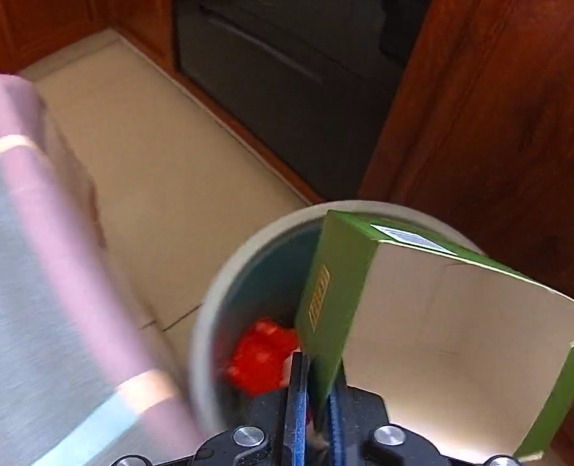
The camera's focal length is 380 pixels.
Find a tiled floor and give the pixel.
(151, 167)
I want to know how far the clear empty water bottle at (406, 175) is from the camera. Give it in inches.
no clear empty water bottle in this image
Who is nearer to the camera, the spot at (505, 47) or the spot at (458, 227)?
the spot at (505, 47)
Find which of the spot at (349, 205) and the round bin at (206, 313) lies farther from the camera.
the spot at (349, 205)
